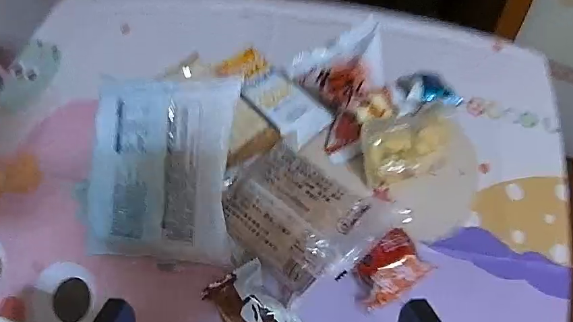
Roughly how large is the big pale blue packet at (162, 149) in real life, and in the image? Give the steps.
Real size ≈ 13.5 cm
Endpoints: (156, 258), (166, 81)
Apparent size = √((166 - 156)² + (258 - 81)²) = 177 px
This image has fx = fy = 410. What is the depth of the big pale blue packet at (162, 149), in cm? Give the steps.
Depth = focal length × real size / apparent size = 410 × 13.5 / 177 = 31.3 cm
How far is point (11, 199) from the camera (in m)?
0.361
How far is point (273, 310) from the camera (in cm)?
28.7
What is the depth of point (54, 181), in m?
0.365
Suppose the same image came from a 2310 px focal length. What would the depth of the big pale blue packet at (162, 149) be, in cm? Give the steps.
Depth = focal length × real size / apparent size = 2310 × 13.5 / 177 = 176.2 cm
